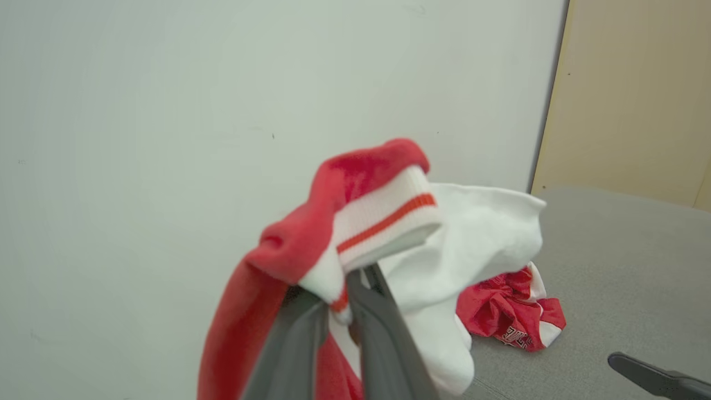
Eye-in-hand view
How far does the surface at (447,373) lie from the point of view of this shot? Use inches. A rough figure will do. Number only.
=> 5
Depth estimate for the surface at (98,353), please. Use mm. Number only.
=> 474
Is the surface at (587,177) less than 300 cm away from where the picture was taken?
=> Yes.
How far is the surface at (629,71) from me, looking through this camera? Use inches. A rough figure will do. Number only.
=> 49
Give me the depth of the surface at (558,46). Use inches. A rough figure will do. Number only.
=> 56
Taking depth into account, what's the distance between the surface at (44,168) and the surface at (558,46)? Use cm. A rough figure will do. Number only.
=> 170
